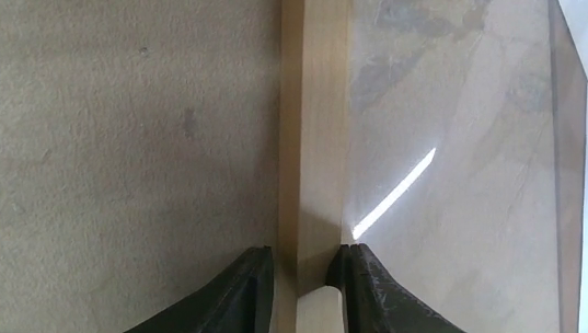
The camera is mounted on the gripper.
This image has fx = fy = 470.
Of point 46,19 and the rail near 312,72, the shallower in depth is point 46,19.
Of point 539,62 and point 407,75, the shallower in depth is point 407,75.
Between point 267,61 and point 585,6, the one more in the foreground is point 267,61.
The depth of point 545,141 is 20 cm.
